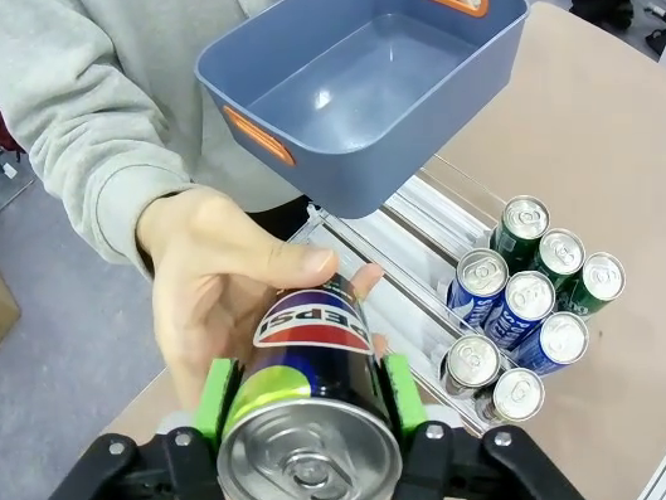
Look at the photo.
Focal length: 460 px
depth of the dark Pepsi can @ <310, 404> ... 10.5 centimeters
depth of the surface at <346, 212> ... 36.5 centimeters
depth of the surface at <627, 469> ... 44.1 centimeters
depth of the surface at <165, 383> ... 57.6 centimeters
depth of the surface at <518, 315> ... 41.0 centimeters
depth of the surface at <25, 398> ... 149.2 centimeters
